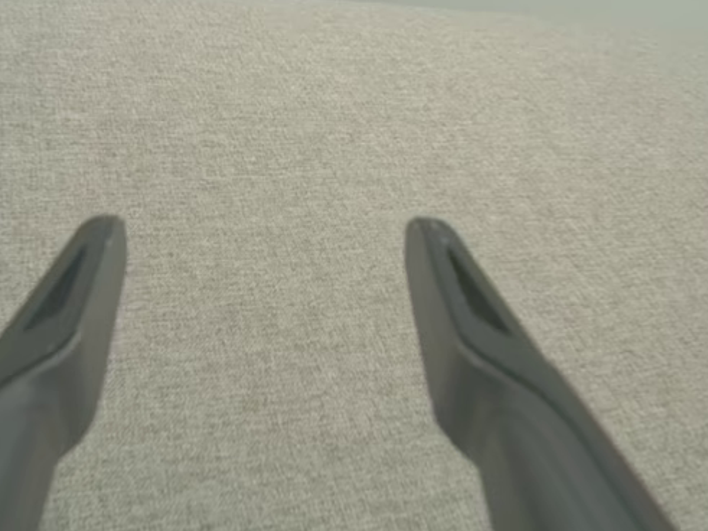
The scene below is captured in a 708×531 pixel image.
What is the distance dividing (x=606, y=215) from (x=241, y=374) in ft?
0.558

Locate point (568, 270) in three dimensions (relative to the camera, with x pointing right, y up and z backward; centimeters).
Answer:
(7.5, -0.1, -26.2)

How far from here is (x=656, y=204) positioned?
30.9 cm

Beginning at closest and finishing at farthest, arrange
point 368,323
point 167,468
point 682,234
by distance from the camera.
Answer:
point 167,468
point 368,323
point 682,234

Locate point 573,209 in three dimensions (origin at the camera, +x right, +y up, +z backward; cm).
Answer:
(8.4, 2.3, -28.7)

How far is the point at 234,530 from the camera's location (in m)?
0.165

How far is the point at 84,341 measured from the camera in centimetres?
7.9

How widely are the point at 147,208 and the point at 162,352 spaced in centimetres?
5.5

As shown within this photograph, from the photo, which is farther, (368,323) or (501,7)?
(501,7)

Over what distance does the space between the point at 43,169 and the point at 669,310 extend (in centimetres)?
22.0

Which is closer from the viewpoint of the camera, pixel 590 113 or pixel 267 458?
pixel 267 458

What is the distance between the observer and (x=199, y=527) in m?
0.163

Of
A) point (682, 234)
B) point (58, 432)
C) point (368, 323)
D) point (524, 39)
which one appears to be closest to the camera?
point (58, 432)

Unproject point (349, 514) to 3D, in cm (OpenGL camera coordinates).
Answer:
(-0.2, -6.0, -17.7)

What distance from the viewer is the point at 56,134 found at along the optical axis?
0.229 m

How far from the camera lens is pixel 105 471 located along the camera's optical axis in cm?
16.2

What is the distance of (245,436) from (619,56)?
0.354 meters

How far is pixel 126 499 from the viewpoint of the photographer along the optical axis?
16.0cm

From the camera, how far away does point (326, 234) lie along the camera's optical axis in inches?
9.28

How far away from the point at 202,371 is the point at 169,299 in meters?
0.025

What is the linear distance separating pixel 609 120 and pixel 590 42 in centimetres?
11.2

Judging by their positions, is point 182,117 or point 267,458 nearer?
point 267,458

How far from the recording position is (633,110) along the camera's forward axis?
0.372 m
